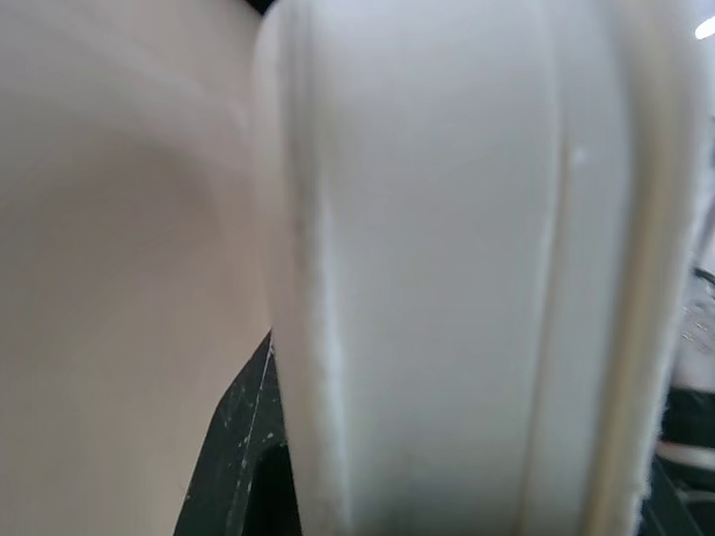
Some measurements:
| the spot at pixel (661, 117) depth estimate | 0.05 meters |
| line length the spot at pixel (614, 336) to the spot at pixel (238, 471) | 0.05 meters |
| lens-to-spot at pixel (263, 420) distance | 0.07 meters |
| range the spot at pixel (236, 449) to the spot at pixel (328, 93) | 0.05 meters |
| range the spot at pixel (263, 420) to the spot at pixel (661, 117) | 0.06 meters |
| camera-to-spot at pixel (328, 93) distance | 0.05 meters |
